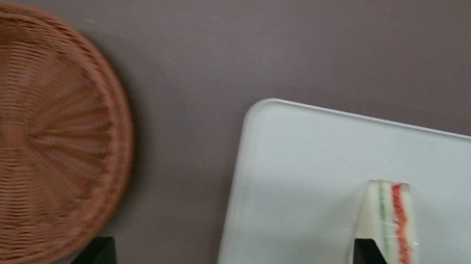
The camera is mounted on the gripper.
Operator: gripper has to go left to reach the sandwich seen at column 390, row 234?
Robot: No.
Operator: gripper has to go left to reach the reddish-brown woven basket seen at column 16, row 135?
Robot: Yes.
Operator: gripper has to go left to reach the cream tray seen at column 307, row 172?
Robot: No.
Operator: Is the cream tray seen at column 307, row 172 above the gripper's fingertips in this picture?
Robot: Yes.
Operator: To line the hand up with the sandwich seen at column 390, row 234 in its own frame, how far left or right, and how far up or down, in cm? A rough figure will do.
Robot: Shift 15 centimetres to the right and 12 centimetres down.
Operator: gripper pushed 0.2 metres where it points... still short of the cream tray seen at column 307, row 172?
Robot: Yes.
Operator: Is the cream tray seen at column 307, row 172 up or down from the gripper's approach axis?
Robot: It's down in the gripper's frame.
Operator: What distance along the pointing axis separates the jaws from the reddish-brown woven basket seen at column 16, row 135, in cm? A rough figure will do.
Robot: It's 31 centimetres.
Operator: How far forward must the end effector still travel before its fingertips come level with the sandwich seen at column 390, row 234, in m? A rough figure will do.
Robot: Roughly 0.26 metres.
